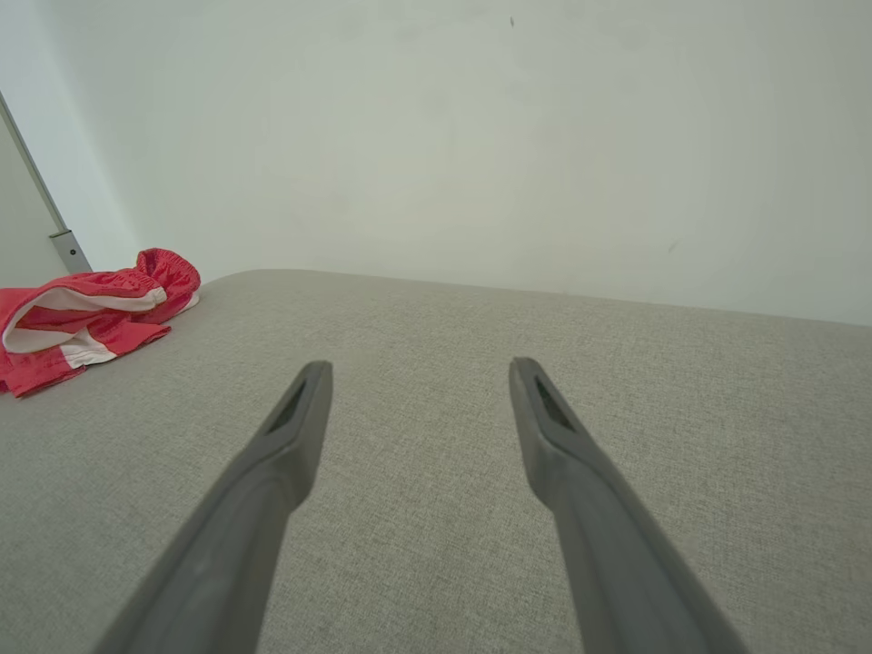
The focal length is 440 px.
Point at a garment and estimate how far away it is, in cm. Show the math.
Location: (82, 319)
Edge pixels: (61, 278), (95, 363)
Span in the image = √((95 - 61)² + (363 - 278)²) = 92 px
Real span ≈ 8.1 cm
Depth = focal length · real span / span in the image = 440 · 8.1 / 92 = 38.7 cm
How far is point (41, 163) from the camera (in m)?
0.851
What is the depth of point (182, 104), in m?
0.735
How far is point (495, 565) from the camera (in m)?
0.191
